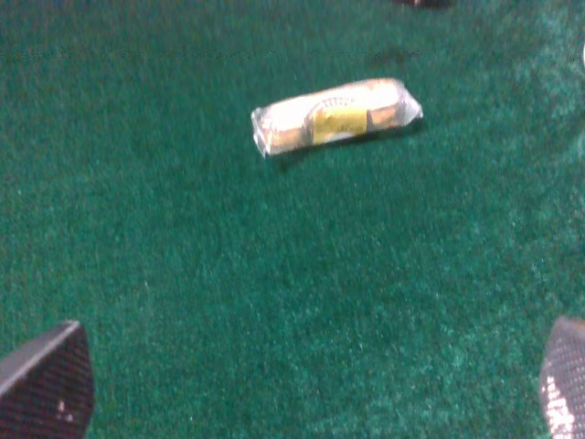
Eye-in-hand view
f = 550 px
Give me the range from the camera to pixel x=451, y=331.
roughly 0.356 m
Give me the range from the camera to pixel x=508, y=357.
roughly 0.350 m
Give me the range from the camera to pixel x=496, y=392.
roughly 0.339 m
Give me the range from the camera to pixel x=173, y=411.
roughly 0.330 m
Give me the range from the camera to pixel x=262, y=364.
roughly 0.344 m
